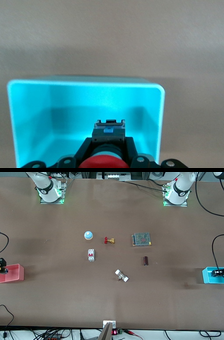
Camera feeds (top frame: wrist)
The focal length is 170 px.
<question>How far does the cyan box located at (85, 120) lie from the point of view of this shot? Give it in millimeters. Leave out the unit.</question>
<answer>241</answer>
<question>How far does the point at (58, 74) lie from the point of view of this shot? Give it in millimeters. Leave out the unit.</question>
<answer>230</answer>
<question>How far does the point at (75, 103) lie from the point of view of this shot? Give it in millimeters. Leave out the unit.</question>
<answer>237</answer>
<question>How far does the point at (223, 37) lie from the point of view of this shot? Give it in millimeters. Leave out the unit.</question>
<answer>208</answer>
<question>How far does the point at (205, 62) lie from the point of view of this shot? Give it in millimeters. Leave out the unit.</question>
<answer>216</answer>
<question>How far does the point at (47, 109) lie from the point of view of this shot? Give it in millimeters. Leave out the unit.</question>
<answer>230</answer>
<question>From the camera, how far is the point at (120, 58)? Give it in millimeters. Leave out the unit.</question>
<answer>221</answer>
